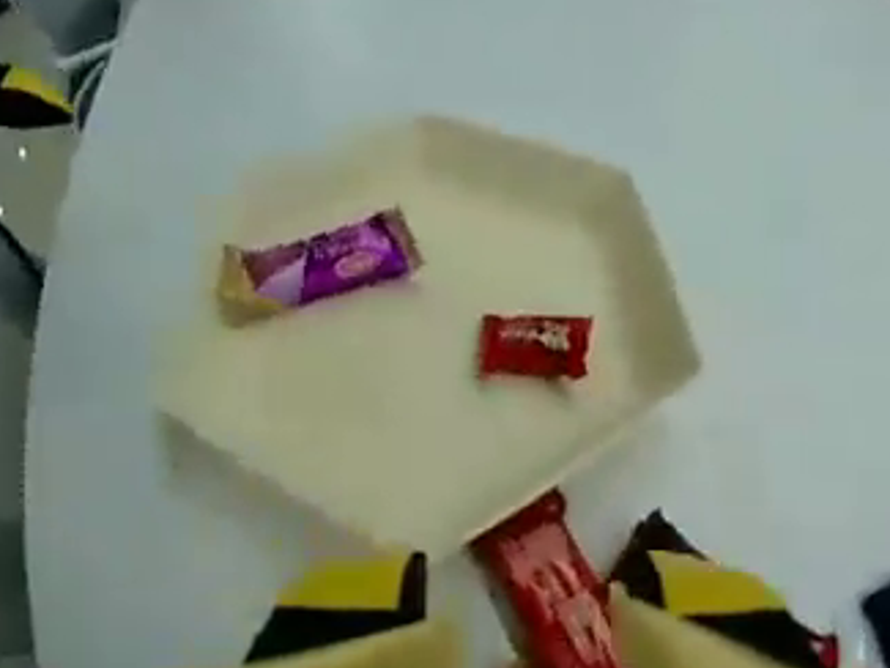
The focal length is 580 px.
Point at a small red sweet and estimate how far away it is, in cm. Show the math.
Location: (518, 343)
Endpoints: (480, 345), (586, 348)
Size in pixels = sqrt((586 - 480)**2 + (348 - 345)**2) = 106 px
Actual size ~ 4.0 cm
Distance = focal length * actual size / size in pixels = 580 * 4.0 / 106 = 21.9 cm
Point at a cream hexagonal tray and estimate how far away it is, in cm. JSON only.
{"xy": [354, 403], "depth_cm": 20.9}
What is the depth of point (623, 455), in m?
0.208
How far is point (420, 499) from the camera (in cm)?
18.6
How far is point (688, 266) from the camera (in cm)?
27.7
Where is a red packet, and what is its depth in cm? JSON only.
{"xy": [554, 589], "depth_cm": 16.1}
